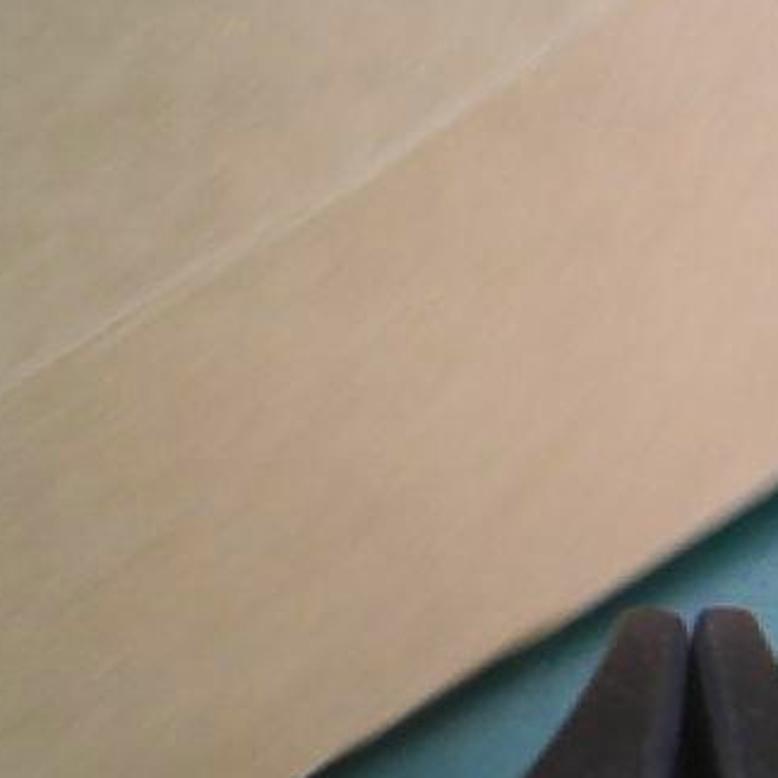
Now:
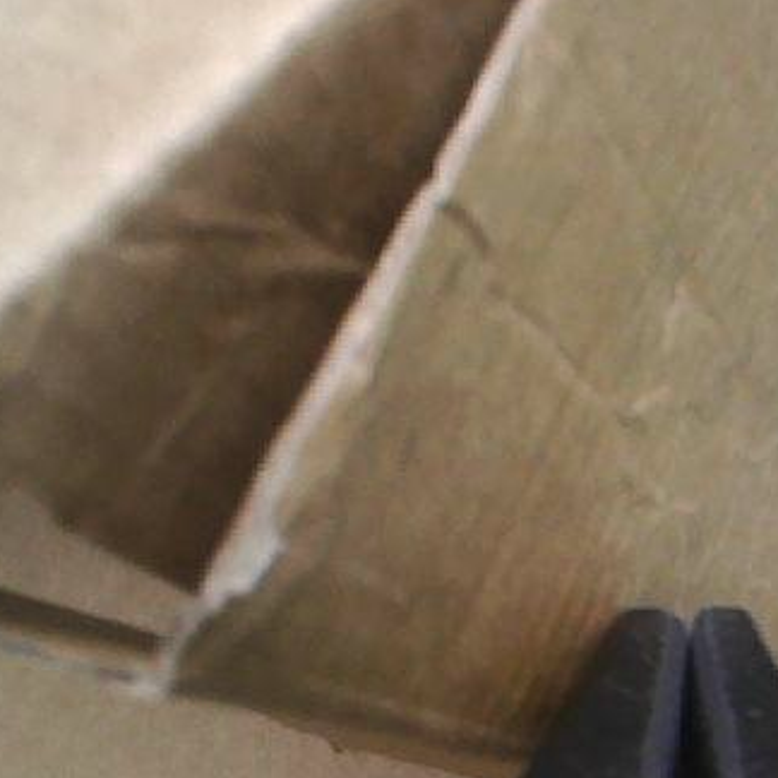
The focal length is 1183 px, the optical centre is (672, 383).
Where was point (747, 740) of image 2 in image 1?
on the gripper
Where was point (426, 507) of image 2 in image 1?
out of view
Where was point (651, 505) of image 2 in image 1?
out of view
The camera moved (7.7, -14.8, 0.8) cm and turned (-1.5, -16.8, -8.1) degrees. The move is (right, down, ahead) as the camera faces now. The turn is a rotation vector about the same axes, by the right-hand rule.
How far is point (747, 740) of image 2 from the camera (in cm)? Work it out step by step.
Match in image 1: it moves with the camera, so can't triangulate
Depth by eye ≈ 9.2 cm
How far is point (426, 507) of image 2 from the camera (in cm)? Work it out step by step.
Match in image 1: out of view, so can't triangulate
Depth by eye ≈ 8.7 cm
